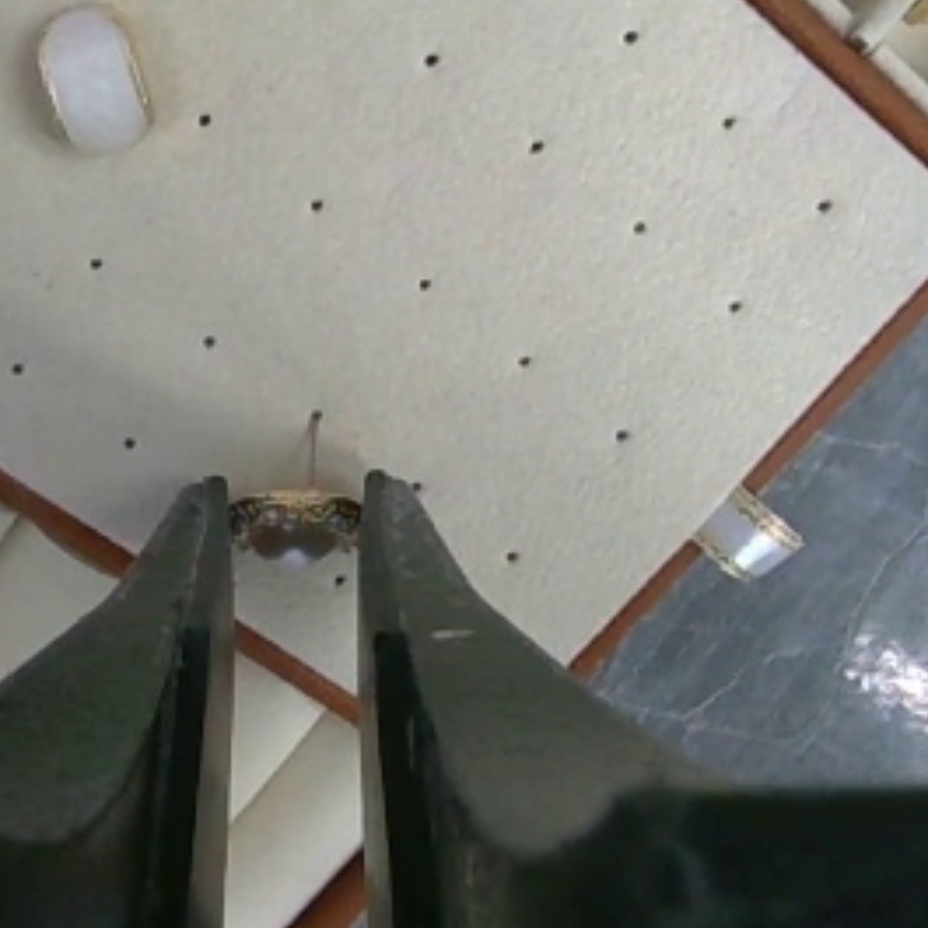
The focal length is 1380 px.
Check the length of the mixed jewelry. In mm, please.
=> 14 mm.
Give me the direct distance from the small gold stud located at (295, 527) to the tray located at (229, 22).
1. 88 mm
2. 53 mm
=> 2
